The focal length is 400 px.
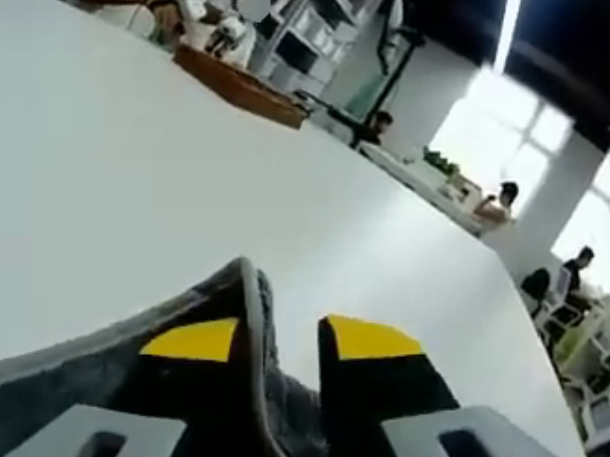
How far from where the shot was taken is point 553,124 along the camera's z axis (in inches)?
187.57

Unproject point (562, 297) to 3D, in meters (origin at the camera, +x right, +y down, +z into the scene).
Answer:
(3.059, 0.989, 3.972)

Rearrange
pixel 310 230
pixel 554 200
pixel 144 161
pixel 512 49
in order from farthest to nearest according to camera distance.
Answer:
pixel 554 200, pixel 512 49, pixel 310 230, pixel 144 161

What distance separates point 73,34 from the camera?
0.495m

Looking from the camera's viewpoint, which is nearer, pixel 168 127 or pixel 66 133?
pixel 66 133

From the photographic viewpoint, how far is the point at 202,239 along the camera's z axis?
0.841ft

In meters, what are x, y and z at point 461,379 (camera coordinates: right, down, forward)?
(0.129, 0.131, 0.295)

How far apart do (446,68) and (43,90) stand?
583.2 cm

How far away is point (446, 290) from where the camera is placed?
0.517m

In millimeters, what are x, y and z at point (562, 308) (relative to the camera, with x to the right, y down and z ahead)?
(3027, 1113, 3916)

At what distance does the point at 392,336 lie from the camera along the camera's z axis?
0.103 meters

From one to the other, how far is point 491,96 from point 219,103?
5387 mm

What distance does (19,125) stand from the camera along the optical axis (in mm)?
207

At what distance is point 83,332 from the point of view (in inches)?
5.14

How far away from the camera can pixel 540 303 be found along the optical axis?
14.912 ft

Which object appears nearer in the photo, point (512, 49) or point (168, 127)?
point (168, 127)

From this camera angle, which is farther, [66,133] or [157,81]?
[157,81]

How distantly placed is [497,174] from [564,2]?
2.777 meters

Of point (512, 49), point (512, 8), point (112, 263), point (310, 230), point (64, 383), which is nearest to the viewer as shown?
point (64, 383)

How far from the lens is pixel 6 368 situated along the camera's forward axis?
0.092 m

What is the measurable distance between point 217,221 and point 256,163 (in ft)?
0.778

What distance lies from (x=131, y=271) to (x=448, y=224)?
4.080ft

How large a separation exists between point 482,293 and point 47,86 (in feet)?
2.232
